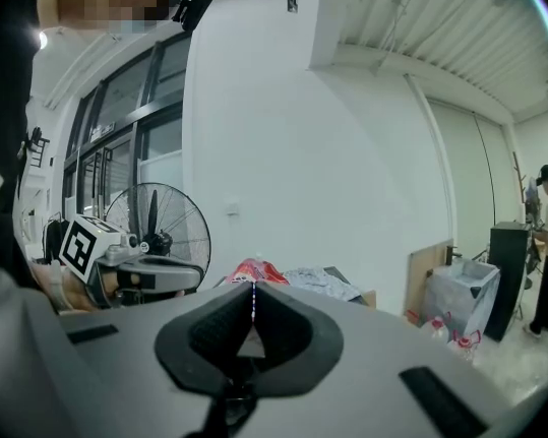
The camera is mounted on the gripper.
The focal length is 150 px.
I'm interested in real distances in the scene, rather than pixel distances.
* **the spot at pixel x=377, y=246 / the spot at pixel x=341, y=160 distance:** 74 centimetres.
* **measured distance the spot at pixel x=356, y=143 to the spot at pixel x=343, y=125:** 18 centimetres.
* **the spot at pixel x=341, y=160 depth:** 109 centimetres.
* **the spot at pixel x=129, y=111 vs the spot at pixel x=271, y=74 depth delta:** 32 centimetres.
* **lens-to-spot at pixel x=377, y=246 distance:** 111 centimetres.
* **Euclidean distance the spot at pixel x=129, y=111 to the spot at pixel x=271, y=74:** 219 centimetres.
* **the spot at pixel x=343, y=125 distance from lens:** 108 centimetres.
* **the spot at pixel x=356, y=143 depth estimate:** 109 centimetres.
